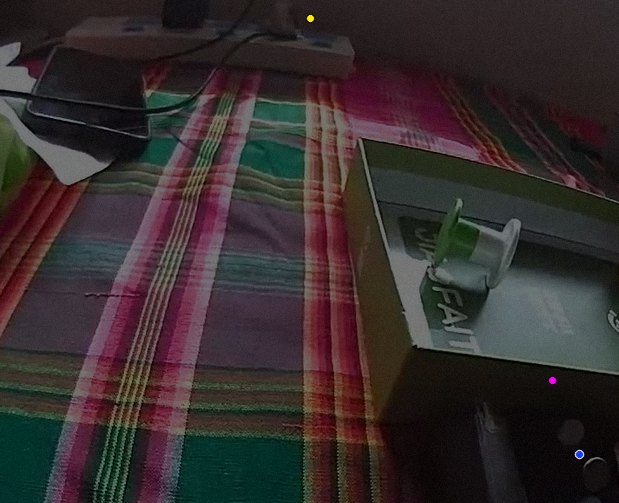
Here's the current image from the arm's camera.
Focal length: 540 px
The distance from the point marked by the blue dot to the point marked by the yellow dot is 53.1cm.
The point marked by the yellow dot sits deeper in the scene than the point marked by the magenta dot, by 40.2cm.
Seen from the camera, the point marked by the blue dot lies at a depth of 14.4cm.
